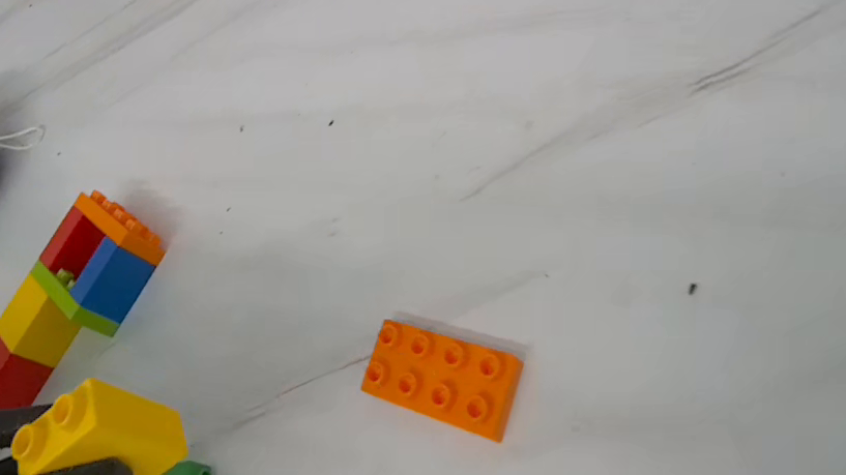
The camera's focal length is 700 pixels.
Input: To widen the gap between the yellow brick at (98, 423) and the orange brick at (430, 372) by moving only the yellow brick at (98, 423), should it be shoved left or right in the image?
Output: left
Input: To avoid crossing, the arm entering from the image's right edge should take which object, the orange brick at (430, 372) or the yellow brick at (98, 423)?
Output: the orange brick
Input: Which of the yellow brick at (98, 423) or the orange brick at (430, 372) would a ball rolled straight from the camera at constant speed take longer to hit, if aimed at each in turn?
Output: the orange brick
